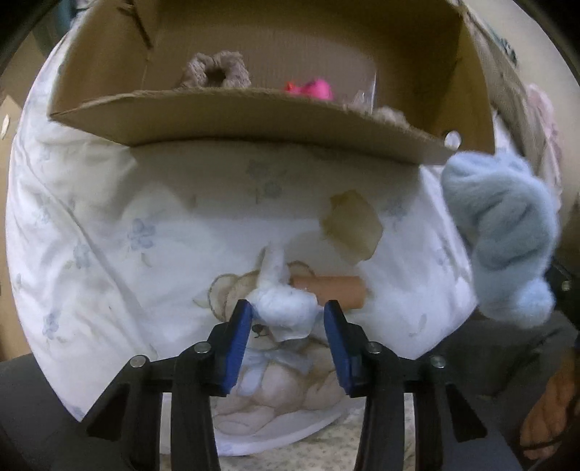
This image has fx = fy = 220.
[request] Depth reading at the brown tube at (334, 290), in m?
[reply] 0.144
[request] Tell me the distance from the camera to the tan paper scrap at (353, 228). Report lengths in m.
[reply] 0.154
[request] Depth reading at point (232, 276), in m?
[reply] 0.136
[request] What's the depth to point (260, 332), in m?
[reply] 0.136
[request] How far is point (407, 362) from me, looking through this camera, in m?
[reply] 0.065
